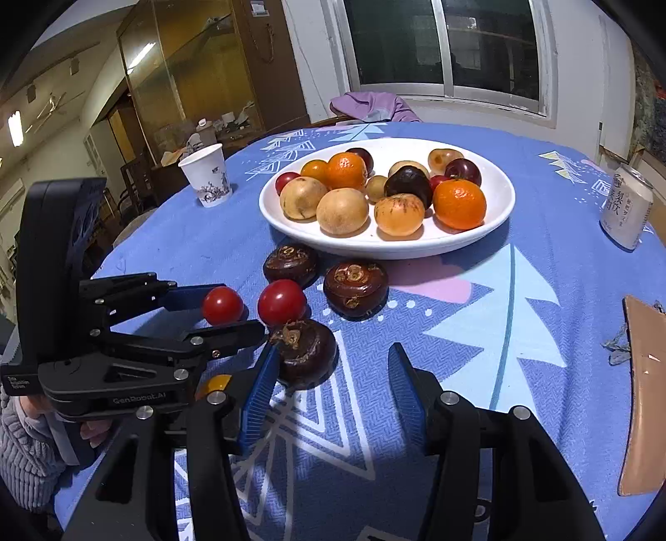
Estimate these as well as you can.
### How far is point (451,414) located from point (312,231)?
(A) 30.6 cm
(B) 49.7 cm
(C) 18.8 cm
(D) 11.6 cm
C

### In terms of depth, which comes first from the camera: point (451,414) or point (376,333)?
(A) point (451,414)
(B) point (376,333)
A

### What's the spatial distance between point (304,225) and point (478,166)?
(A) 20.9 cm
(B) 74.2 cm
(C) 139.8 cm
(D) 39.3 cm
A

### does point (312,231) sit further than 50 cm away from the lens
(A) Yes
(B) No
B

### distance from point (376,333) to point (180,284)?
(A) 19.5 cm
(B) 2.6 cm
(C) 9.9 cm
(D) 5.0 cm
A

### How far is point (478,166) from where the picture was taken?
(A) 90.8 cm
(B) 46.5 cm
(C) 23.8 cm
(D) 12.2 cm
C

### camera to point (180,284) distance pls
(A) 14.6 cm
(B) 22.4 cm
B

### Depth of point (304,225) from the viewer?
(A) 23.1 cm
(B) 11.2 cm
A

